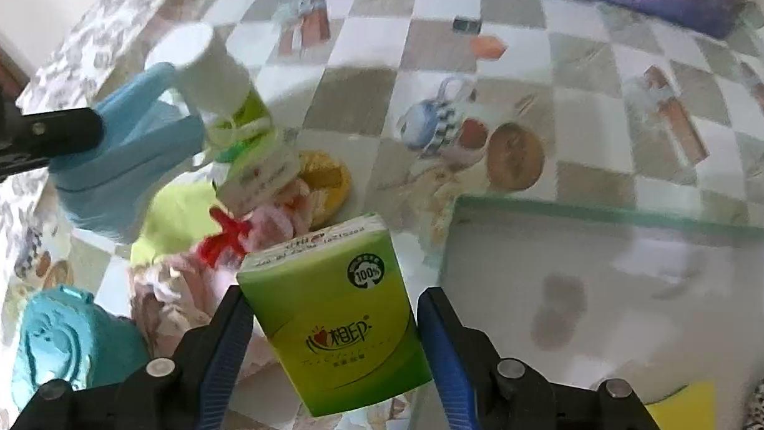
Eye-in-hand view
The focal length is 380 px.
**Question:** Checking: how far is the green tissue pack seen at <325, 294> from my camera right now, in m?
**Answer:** 0.107 metres.

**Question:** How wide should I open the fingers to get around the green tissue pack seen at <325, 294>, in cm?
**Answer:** 4.4 centimetres.

